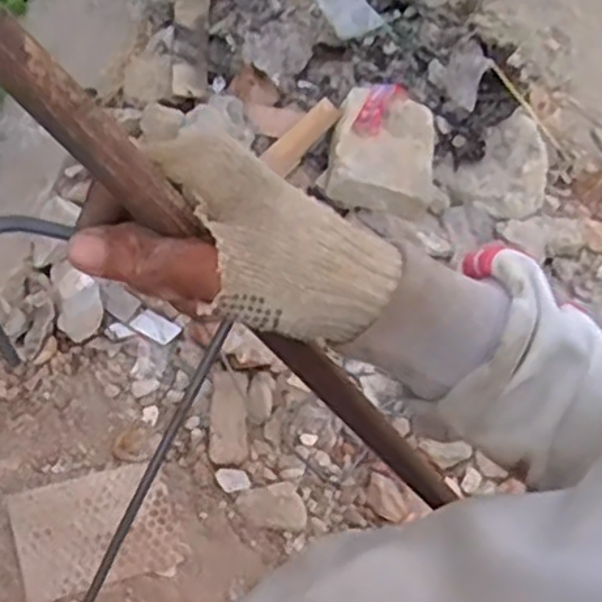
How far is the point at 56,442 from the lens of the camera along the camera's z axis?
1.465 meters

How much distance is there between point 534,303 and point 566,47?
1.923 m

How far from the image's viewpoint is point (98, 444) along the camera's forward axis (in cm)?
148.2

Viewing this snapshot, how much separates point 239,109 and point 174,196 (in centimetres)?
143.4

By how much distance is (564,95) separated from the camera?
2043 mm

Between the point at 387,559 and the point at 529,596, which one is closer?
the point at 529,596

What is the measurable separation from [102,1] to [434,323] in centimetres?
180.0

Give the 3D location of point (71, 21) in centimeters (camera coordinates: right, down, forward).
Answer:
(-53.5, -64.9, 185.4)

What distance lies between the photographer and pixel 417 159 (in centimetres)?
172.7

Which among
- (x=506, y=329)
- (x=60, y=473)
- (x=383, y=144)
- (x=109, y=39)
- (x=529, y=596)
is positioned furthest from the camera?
(x=109, y=39)

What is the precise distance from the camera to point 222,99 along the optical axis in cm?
171.8

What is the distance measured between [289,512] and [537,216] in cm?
84.0

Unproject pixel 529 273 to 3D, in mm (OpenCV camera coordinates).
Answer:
(104, -12, 385)

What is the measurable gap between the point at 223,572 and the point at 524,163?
1084mm

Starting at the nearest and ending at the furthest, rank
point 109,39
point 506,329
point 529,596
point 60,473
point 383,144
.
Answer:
point 529,596 < point 506,329 < point 60,473 < point 383,144 < point 109,39

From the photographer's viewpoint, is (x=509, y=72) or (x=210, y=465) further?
(x=509, y=72)

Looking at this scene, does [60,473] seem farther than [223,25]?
No

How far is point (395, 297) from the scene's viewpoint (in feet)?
1.157

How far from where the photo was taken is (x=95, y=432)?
4.907 ft

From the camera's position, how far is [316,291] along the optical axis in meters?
0.340

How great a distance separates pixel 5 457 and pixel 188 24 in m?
1.044

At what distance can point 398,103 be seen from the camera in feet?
5.684

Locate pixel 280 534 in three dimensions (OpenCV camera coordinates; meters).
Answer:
(-0.039, 0.416, 1.447)
